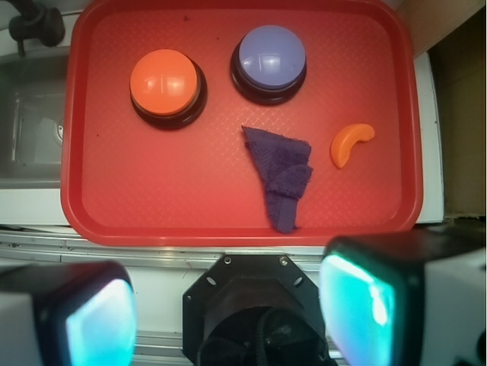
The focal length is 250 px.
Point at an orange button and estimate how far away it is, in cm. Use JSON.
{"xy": [165, 86], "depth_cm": 25.9}
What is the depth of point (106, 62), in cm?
30.3
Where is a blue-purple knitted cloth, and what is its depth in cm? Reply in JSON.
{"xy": [283, 173], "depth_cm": 27.7}
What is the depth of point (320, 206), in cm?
29.6
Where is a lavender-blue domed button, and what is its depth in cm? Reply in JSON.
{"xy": [271, 63], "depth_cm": 26.4}
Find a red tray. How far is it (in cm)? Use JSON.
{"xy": [151, 206], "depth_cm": 29.8}
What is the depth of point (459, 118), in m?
0.288
